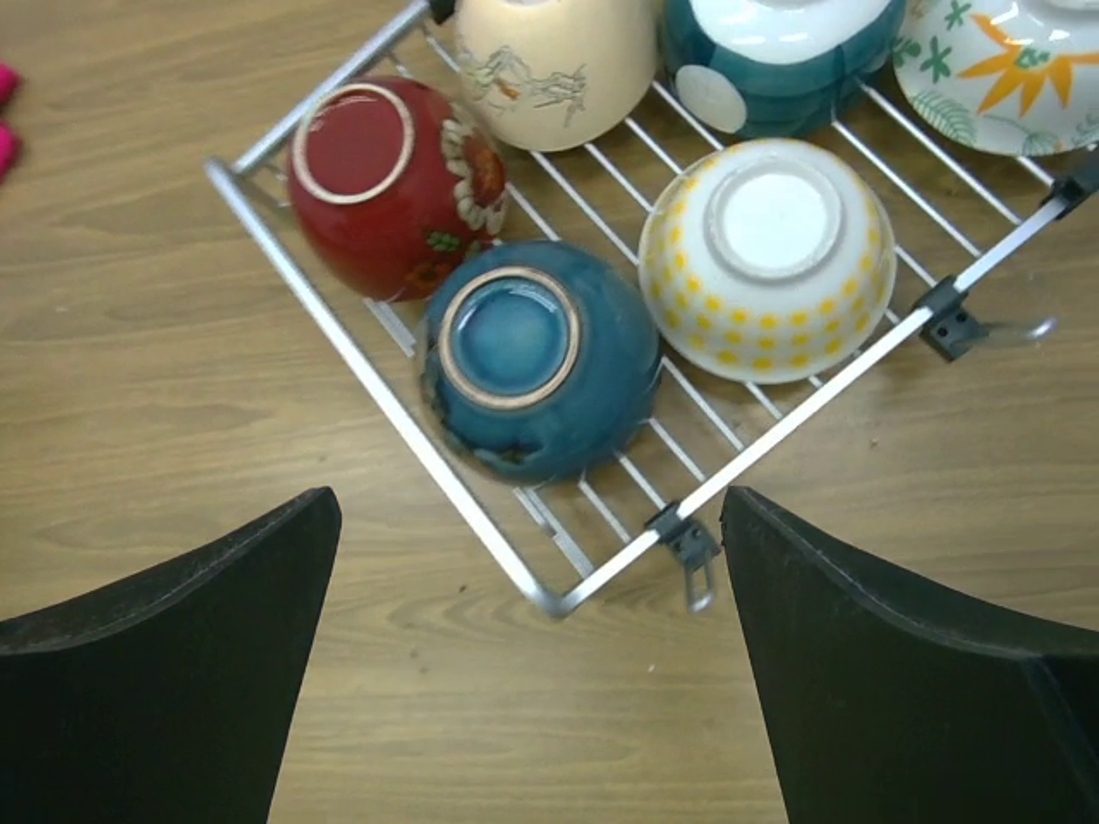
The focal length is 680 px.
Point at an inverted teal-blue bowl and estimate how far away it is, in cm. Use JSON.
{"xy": [536, 357], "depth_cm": 27.8}
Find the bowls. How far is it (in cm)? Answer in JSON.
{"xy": [768, 258], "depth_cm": 28.0}
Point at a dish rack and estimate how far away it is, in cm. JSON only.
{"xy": [382, 387], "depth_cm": 30.9}
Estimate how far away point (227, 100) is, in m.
0.46
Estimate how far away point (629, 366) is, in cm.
29.3
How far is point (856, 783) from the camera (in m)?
0.08
